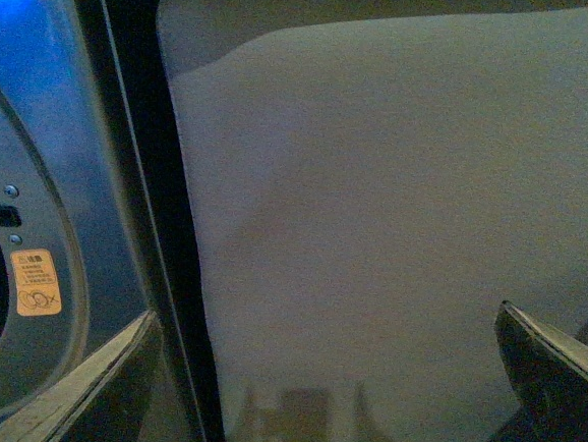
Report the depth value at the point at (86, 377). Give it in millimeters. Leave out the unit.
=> 74
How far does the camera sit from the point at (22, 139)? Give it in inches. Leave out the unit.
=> 8.0
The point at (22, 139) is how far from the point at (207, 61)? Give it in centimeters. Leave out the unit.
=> 10.5
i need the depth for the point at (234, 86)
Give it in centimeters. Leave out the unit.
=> 18.9
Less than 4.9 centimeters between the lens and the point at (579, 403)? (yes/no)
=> No
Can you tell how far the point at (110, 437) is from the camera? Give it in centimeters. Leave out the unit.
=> 7.6
